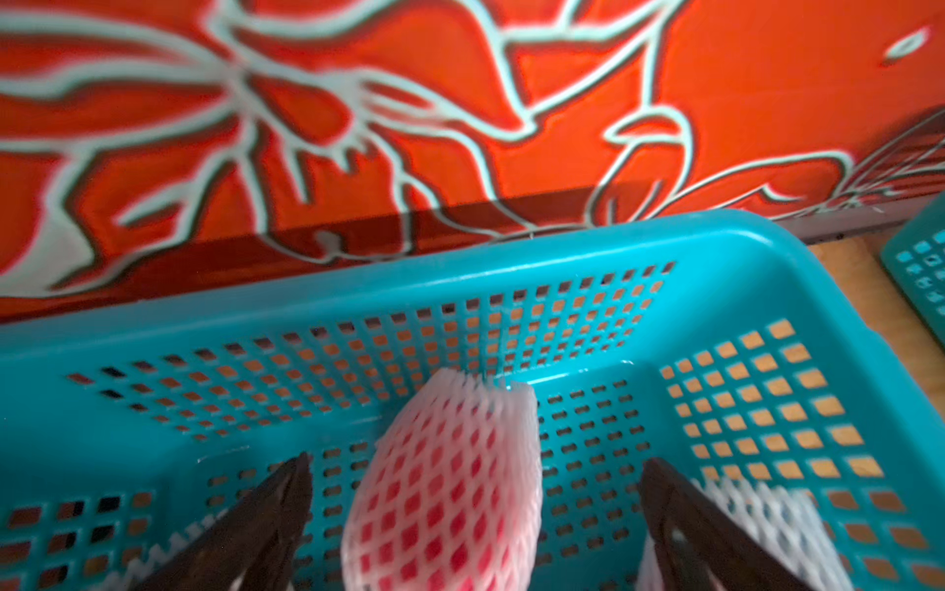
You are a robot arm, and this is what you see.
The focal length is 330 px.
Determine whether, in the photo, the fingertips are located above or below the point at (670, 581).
above

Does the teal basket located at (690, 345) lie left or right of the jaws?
right

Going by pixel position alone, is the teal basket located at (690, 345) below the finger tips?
no

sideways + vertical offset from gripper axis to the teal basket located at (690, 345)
right by 4.7 in and down by 1.0 in

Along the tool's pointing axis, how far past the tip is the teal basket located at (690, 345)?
3.6 in

